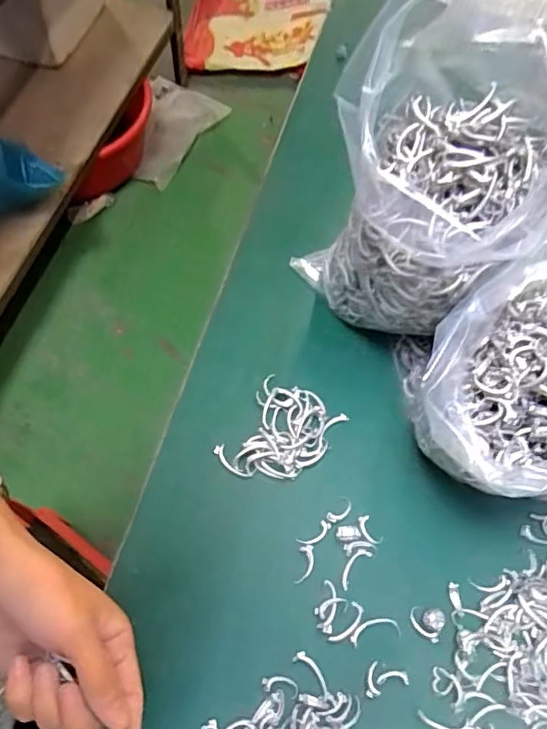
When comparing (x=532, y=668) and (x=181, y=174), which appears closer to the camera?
(x=532, y=668)

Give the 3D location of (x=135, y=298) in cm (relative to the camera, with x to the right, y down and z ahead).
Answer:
(-32.7, -14.8, 131.8)

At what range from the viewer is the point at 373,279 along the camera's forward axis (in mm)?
367

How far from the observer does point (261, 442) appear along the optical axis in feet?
1.250

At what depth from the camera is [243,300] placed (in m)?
0.460

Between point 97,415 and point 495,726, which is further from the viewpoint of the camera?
point 97,415

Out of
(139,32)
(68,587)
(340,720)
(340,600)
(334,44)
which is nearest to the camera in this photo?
(68,587)

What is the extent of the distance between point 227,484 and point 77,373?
0.949 m

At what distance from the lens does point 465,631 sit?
327 mm

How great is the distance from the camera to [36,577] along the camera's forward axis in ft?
0.863

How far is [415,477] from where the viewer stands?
15.09 inches

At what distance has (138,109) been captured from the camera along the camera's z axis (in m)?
1.559

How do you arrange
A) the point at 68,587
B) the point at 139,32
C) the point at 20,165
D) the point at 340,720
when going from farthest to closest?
the point at 139,32 > the point at 20,165 > the point at 340,720 > the point at 68,587

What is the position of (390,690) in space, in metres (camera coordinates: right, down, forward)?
(0.069, 0.193, 0.307)

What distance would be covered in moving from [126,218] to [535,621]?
1334mm

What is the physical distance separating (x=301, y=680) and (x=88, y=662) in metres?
0.128

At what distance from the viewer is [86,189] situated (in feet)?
4.768

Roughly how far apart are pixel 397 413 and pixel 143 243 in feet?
3.730

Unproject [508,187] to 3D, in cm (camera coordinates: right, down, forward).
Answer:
(12.7, -9.4, 33.2)

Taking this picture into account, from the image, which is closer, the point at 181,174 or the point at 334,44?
the point at 334,44

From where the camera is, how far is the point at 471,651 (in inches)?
12.64

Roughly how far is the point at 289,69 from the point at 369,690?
166.6 centimetres

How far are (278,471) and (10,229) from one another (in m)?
1.018
